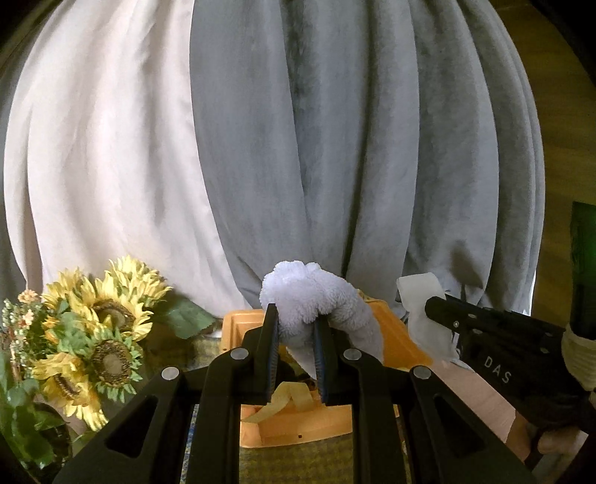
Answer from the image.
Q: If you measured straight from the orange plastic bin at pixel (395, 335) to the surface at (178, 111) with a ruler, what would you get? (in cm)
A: 51.9 centimetres
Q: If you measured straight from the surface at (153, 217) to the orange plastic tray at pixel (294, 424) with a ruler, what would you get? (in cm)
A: 36.0 centimetres
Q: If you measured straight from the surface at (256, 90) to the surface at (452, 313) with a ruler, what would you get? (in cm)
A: 31.8 centimetres
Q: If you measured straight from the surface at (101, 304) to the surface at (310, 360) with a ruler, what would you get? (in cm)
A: 26.4 centimetres
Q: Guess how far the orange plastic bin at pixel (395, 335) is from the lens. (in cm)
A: 34.4 centimetres
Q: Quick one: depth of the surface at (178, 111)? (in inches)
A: 11.2 inches
